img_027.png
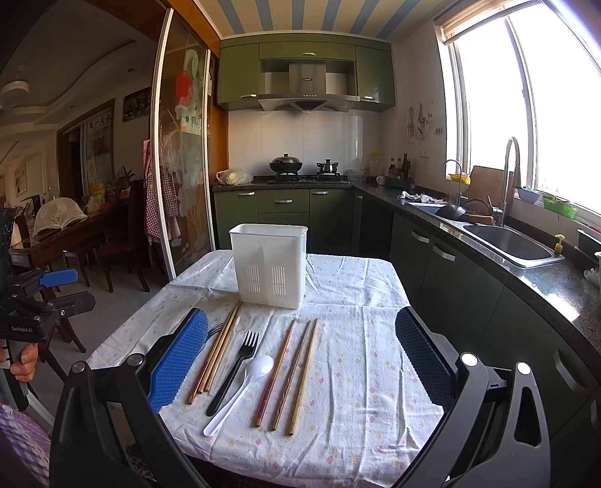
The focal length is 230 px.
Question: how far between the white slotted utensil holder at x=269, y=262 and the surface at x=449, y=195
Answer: 5.0 ft

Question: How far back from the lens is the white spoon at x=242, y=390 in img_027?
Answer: 0.9 ft

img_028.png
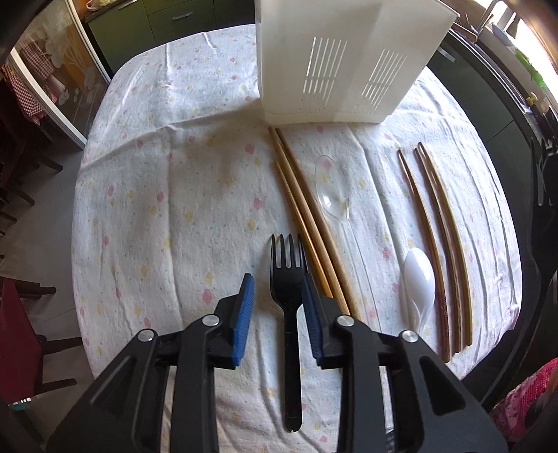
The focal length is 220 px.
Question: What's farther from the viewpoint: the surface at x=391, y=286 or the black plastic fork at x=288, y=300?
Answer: The surface at x=391, y=286

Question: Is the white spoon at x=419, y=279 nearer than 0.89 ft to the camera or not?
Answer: Yep

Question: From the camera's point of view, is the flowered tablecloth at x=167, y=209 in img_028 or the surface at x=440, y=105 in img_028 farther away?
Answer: The surface at x=440, y=105 in img_028

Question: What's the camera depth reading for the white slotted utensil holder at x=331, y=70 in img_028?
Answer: 0.4 ft

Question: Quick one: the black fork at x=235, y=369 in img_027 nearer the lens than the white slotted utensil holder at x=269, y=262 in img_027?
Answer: Yep

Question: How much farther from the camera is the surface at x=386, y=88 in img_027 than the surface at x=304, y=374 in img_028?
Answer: 5.4 ft

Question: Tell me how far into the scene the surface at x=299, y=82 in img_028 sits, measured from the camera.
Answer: 0.4 ft

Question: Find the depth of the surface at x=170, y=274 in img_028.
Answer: 0.5 ft

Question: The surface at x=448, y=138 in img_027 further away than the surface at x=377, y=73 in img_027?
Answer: Nope

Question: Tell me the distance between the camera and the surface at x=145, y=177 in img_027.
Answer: 4.3 ft

